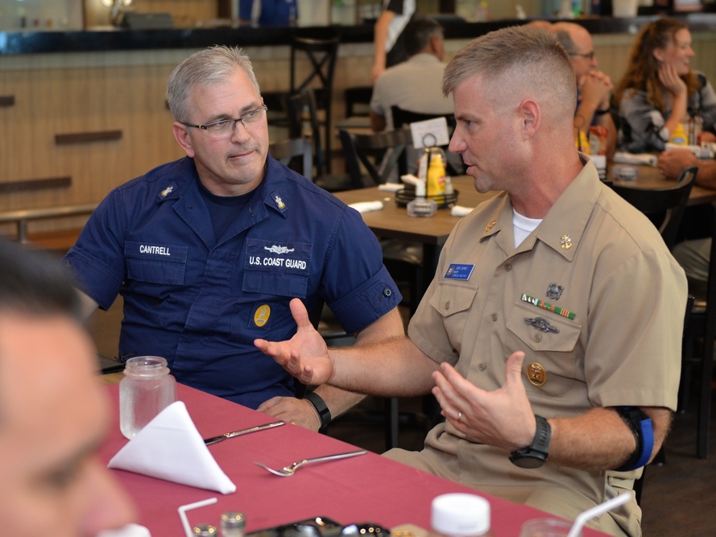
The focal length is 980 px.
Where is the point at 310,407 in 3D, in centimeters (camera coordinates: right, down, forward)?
(-11, 32, 221)

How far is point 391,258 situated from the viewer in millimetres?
3810

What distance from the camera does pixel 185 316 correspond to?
2332mm

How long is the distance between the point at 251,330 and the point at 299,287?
0.50 feet

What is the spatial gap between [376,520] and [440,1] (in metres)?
10.2

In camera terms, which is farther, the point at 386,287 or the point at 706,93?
the point at 706,93

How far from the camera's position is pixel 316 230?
2353 millimetres

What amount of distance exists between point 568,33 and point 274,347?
11.5 feet

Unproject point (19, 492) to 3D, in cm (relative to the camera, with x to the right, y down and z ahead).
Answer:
(-17, 11, 49)

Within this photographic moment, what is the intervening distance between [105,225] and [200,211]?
0.24 meters

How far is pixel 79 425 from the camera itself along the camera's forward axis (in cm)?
52

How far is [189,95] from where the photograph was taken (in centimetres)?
245

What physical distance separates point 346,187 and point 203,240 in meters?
3.02

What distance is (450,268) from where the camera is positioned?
2.02 metres

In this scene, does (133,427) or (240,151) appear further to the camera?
(240,151)

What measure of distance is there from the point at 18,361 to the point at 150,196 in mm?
1990

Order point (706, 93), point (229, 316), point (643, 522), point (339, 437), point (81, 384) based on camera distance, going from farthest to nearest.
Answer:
point (706, 93)
point (339, 437)
point (643, 522)
point (229, 316)
point (81, 384)

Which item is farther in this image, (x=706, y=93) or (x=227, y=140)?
(x=706, y=93)

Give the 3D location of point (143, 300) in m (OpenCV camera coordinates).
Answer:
(-0.53, 0.08, 2.41)

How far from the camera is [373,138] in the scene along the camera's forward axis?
4.32 metres

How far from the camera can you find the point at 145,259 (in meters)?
2.37

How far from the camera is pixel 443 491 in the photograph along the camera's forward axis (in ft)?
4.53

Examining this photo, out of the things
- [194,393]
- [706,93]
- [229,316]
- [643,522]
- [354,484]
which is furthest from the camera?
[706,93]
